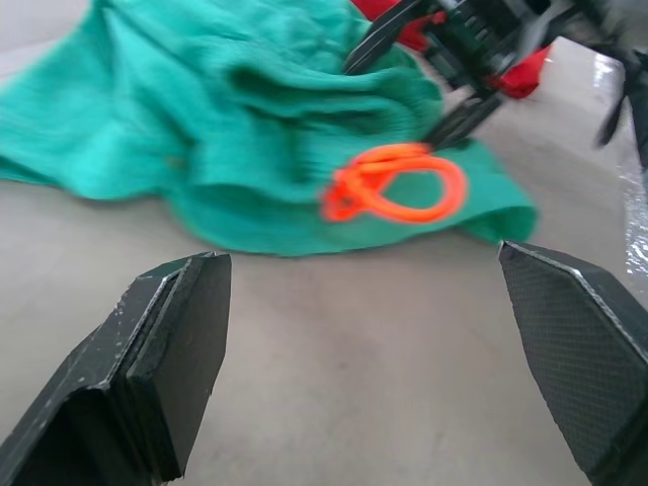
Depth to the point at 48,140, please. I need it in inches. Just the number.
6.7
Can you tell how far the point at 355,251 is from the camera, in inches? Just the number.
7.4
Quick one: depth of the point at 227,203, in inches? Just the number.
6.6
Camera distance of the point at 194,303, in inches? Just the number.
2.8
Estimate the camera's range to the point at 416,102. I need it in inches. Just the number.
8.3
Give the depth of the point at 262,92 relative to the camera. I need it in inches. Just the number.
6.7
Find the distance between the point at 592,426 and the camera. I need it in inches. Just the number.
2.5
